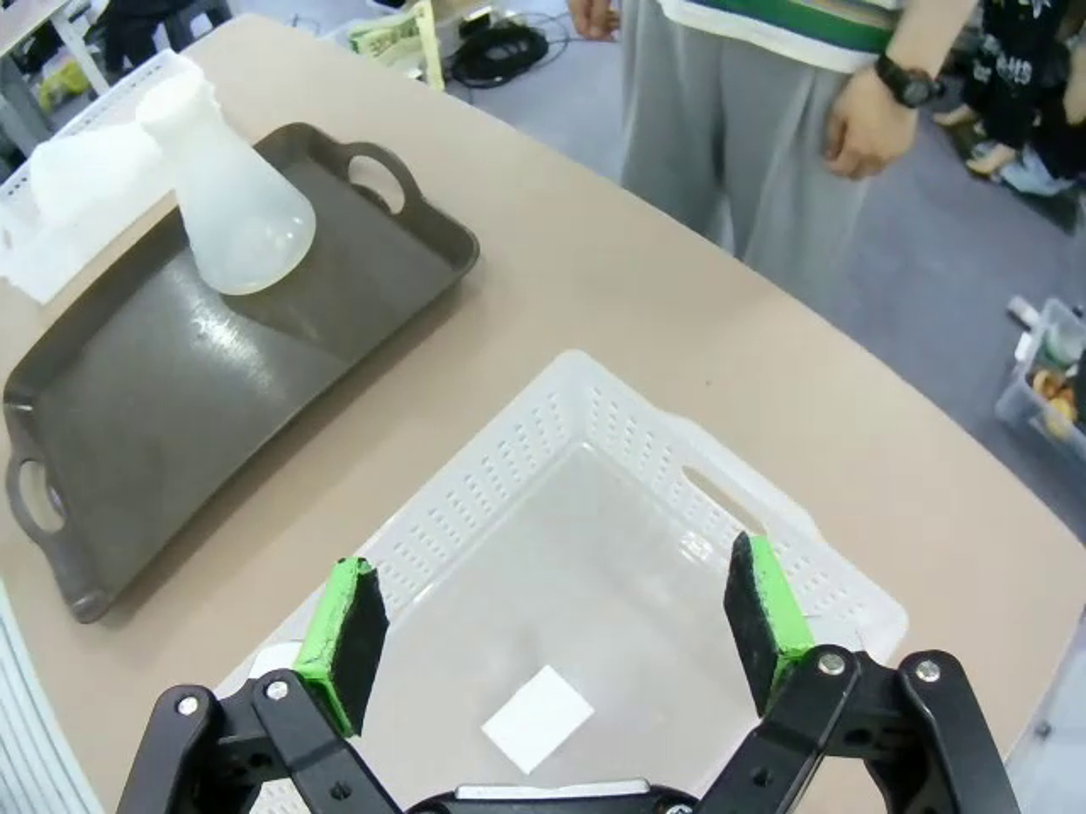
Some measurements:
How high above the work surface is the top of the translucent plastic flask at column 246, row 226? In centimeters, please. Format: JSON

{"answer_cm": 17.7}

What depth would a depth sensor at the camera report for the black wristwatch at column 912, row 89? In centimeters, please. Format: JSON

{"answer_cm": 40.9}

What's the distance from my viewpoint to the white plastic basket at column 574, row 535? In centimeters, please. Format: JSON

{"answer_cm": 34.4}

